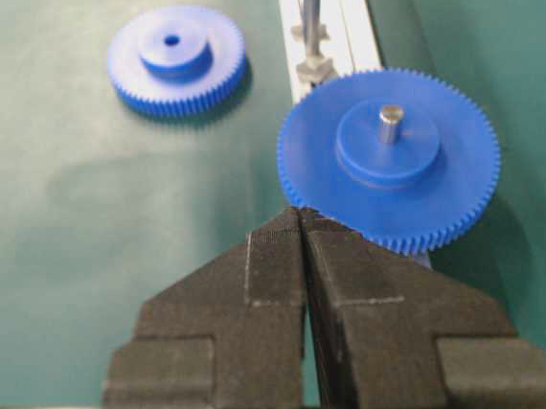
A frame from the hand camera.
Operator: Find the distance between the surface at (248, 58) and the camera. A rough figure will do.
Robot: 49 centimeters
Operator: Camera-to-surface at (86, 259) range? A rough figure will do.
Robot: 40 centimeters
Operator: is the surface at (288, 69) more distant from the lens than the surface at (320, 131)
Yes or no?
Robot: yes
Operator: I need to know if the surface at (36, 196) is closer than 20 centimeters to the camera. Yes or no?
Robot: no
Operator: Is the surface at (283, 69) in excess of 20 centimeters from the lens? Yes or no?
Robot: yes
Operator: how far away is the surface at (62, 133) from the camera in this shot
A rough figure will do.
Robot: 46 centimeters
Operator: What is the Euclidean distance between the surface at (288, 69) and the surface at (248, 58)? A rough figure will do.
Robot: 3 centimeters
